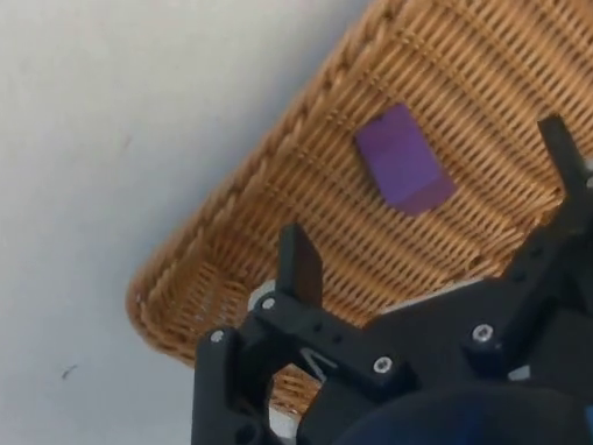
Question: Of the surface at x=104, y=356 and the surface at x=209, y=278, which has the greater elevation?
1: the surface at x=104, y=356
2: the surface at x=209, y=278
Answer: 2

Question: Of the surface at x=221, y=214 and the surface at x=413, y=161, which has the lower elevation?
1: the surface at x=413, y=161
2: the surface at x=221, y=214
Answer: 1

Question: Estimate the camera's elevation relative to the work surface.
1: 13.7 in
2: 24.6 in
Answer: 1

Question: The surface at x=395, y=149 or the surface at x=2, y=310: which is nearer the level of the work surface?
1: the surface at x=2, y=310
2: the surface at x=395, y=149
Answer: 1

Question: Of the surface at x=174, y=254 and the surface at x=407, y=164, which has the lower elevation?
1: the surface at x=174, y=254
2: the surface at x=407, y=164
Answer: 2

